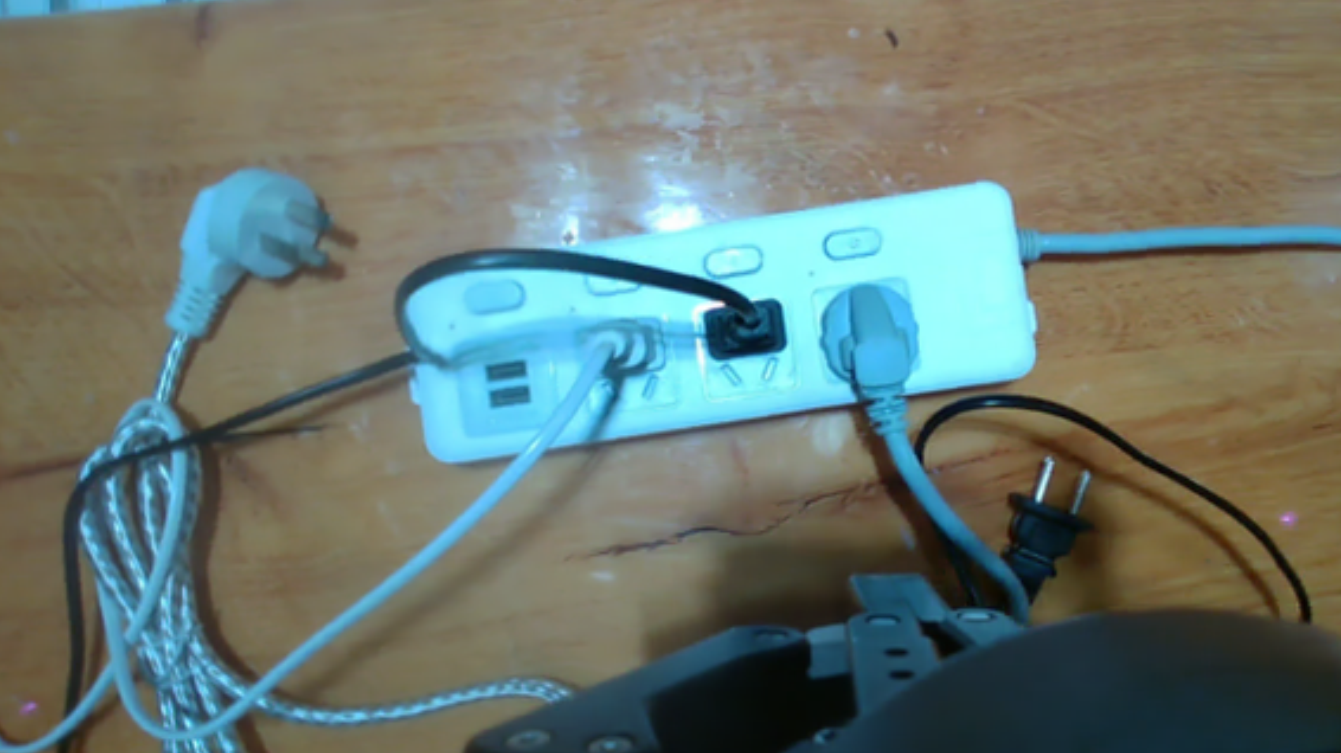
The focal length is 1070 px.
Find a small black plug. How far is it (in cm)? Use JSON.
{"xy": [1048, 526], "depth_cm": 38.5}
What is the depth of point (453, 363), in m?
0.372
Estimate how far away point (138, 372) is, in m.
0.401
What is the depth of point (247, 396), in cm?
40.0
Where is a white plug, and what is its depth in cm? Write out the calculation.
Position in the image: (257, 221)
Endpoints: (180, 276), (316, 197)
Span in pixels = √((316 − 180)² + (276 − 197)²) = 157 px
Real span ≈ 5.5 cm
Depth = focal length × real span ÷ span in pixels = 1070 × 5.5 ÷ 157 = 37.5 cm
